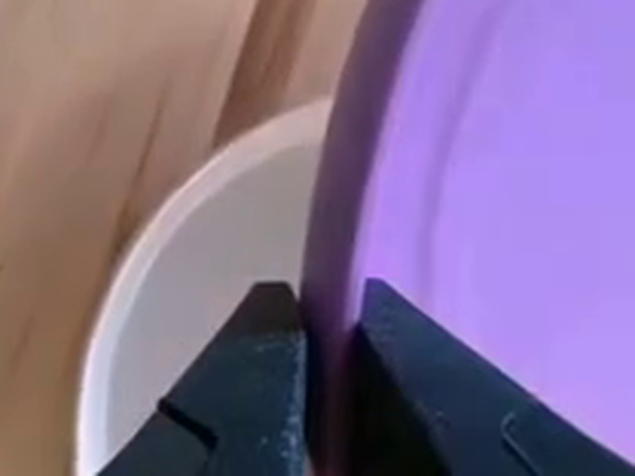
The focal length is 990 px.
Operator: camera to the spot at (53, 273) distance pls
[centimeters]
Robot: 26.6
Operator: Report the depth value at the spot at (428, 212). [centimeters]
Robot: 12.9
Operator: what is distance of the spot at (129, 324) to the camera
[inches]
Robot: 10.8
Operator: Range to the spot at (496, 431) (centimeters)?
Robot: 7.4
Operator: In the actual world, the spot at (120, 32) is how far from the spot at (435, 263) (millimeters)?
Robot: 164
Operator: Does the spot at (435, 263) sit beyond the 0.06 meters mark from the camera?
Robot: Yes
